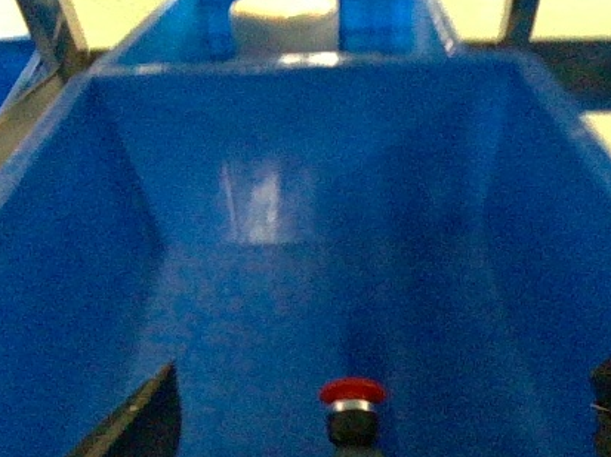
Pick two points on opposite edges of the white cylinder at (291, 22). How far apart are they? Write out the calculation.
Physical span ≈ 13.9 cm
Edges: (231, 22), (338, 22)
Apparent span = 338 − 231 = 107 px
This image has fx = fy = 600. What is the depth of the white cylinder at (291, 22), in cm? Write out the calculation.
Distance = focal length × physical span / apparent span = 600 × 13.9 / 107 = 77.9 cm
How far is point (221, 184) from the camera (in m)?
0.527
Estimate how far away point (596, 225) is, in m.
0.323
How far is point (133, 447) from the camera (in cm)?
8.3
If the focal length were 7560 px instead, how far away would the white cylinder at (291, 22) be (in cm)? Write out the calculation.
Distance = focal length × physical span / apparent span = 7560 × 13.9 / 107 = 982.1 cm
